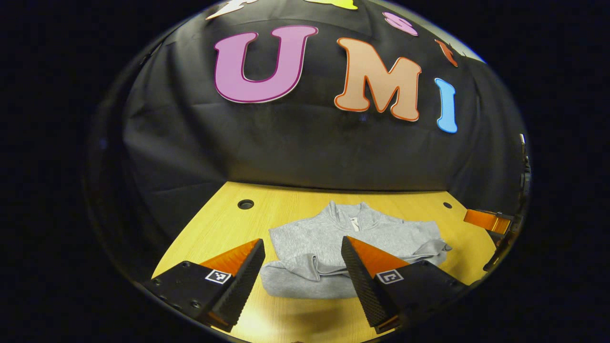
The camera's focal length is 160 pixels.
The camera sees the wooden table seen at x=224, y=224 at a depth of 33.6cm.
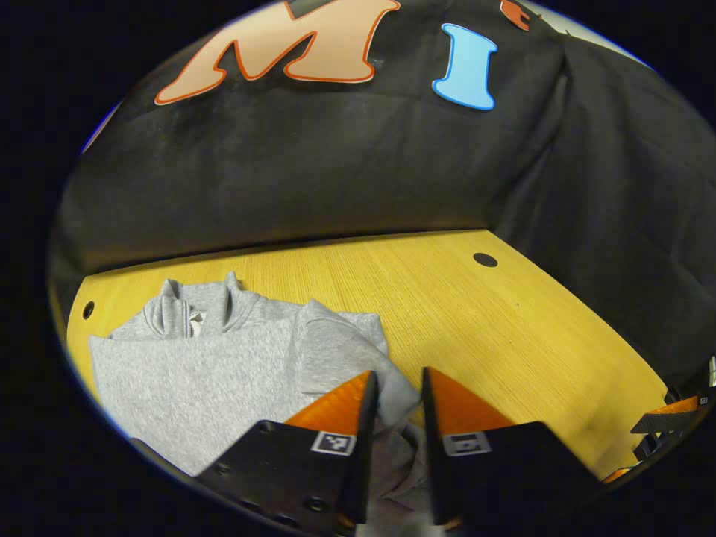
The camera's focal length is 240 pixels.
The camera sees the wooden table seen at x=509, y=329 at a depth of 25.8cm.
